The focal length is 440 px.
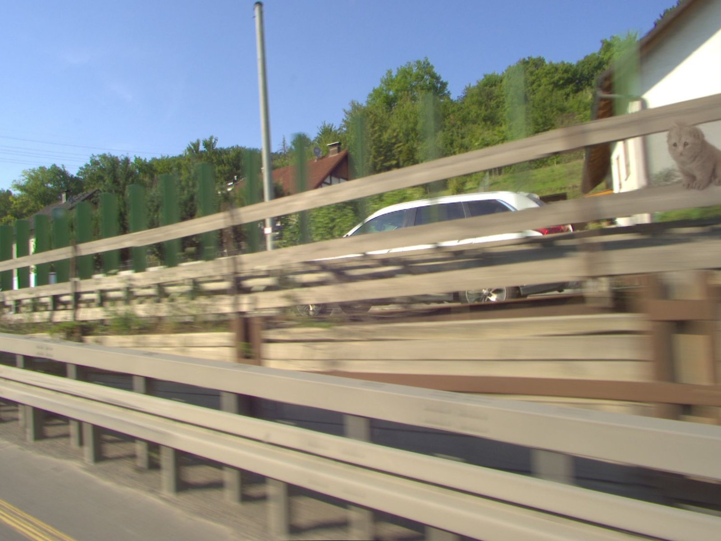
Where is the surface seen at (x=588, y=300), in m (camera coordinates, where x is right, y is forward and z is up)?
(1.48, 2.98, -0.19)

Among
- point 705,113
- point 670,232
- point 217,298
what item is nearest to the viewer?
point 705,113

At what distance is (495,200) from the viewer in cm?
593

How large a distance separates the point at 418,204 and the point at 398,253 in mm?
2768

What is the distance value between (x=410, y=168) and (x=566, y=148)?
105cm

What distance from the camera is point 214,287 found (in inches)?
195

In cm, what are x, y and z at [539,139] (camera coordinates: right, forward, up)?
(118, 305, 84)

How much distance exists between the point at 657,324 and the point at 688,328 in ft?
0.72

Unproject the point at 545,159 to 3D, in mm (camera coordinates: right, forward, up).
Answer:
(1227, 3042, 709)

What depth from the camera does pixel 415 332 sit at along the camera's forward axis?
316cm

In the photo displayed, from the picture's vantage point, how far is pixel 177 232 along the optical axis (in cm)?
464

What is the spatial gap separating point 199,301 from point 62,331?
6.24 ft

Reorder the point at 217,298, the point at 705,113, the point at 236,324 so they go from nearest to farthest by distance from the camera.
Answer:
1. the point at 705,113
2. the point at 236,324
3. the point at 217,298

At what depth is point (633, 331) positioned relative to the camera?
2596 mm

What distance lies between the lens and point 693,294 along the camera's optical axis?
2518 mm

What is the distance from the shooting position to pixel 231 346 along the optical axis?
155 inches

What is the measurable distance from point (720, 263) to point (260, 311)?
11.2 ft

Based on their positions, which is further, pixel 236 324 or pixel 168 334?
pixel 168 334

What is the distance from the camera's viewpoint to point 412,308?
3.65m

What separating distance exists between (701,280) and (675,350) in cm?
39

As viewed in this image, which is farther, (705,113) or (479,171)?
(479,171)

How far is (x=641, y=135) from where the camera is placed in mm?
2732

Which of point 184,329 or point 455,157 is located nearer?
point 455,157
